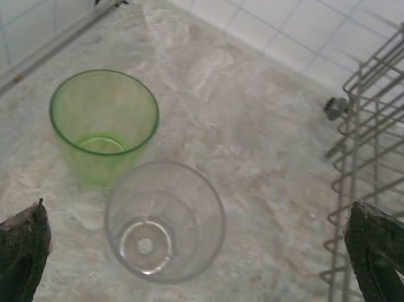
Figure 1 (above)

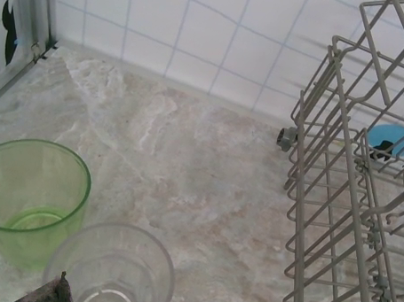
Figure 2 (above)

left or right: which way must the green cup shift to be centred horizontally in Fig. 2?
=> right
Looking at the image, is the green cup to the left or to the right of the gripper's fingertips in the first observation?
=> left
